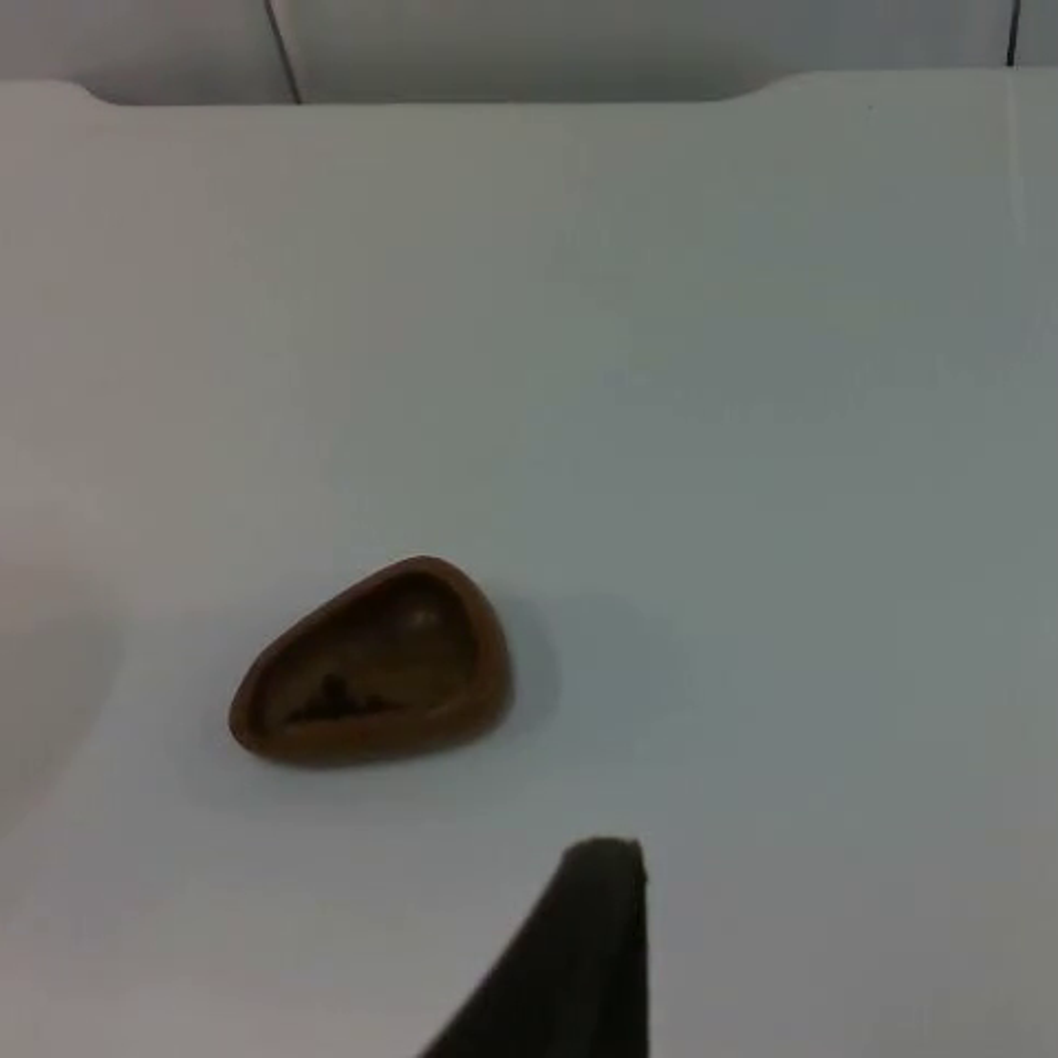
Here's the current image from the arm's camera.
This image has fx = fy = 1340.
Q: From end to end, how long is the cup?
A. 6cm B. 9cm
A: B. 9cm
